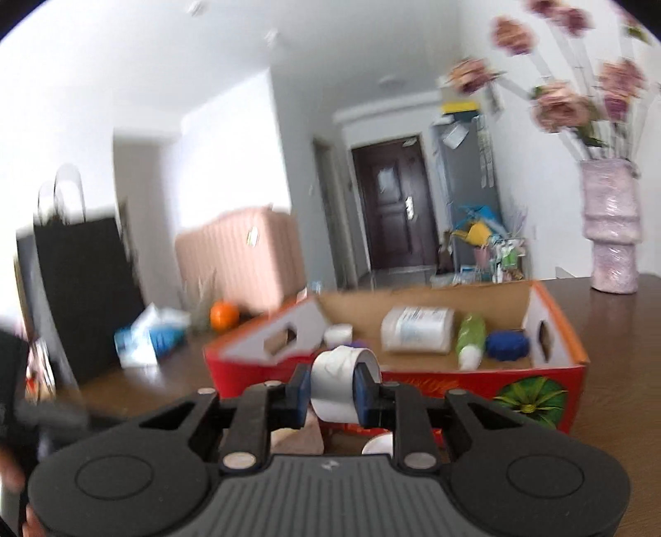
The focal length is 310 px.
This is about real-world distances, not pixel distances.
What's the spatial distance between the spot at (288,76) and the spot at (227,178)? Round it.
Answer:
136 cm
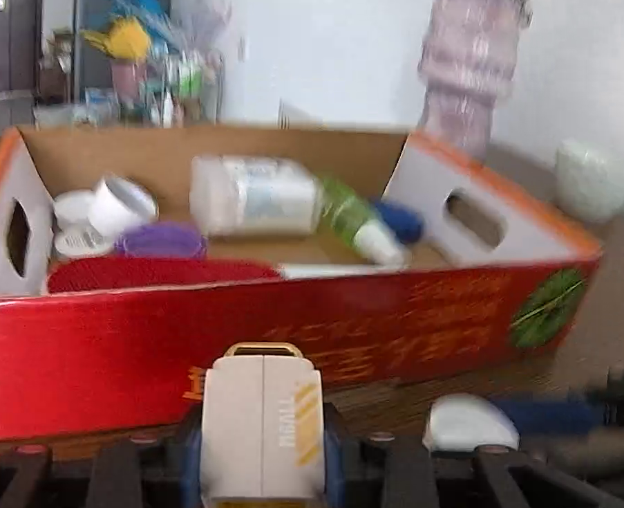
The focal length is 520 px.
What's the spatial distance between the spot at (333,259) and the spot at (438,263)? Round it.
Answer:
8 cm
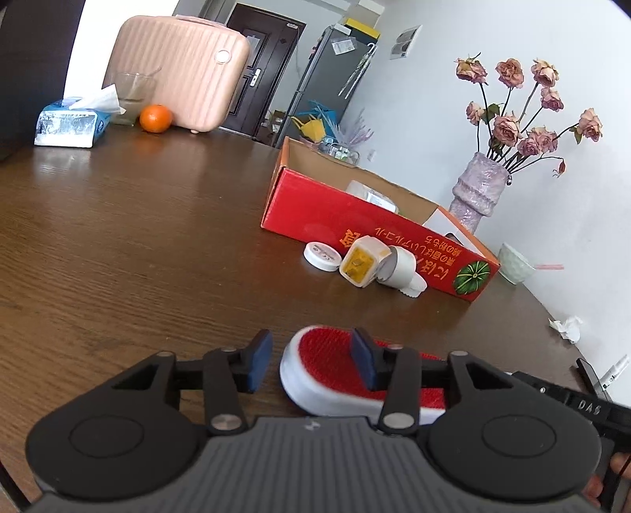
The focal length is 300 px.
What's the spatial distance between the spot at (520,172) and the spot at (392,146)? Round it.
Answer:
107 cm
